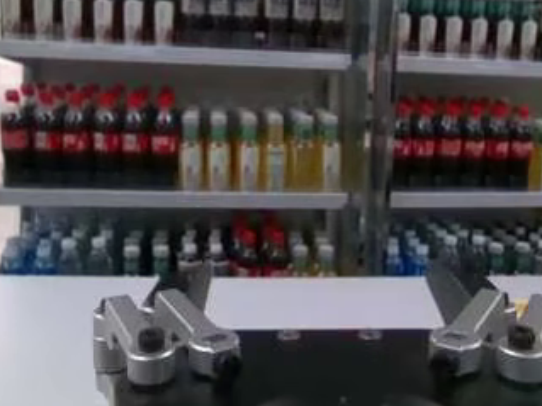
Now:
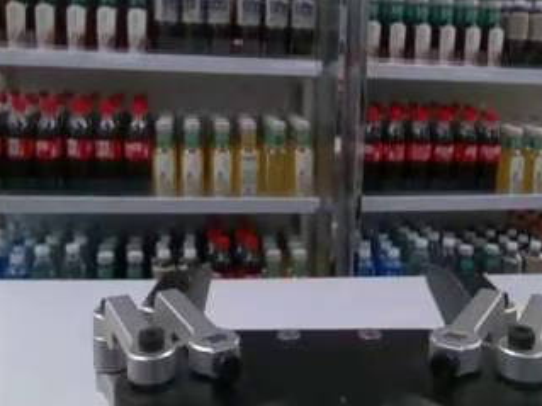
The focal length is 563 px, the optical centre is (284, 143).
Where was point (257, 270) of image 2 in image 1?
[284, 266]
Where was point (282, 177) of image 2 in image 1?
[310, 172]
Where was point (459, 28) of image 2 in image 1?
[491, 20]
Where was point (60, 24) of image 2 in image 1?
[87, 17]
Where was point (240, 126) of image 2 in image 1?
[267, 120]
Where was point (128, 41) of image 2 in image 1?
[155, 34]
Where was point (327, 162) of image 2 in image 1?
[355, 157]
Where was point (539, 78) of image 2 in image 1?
out of view
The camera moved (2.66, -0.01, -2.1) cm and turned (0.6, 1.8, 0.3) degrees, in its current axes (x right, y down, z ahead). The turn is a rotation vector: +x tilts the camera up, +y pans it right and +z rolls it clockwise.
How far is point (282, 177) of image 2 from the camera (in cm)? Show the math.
Same point in image 1: (310, 172)
Lens distortion: small
With the camera's turn undone = (310, 172) rotated by (-0.6, -1.8, -0.3) degrees = (292, 178)
Parallax in x = 292 − 282 = 10 px
Pixels from centre = 292 − 284 = 8 px
Depth = (focal length × move right − pixels from centre × move ahead) / parallax = (563 × 2.66 − 8 × (-2.1)) / 10 = (1497.58 − (-16.8)) / 10 = 1514.38 / 10 = 151.4 cm
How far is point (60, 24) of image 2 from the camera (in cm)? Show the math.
Same point in image 1: (87, 17)
Lens distortion: small
With the camera's turn undone = (87, 17) rotated by (-0.6, -1.8, -0.3) degrees = (67, 23)
Parallax in x = 67 − 60 = 7 px, too small to triangulate
Depth by eye ≈ 139.8 cm
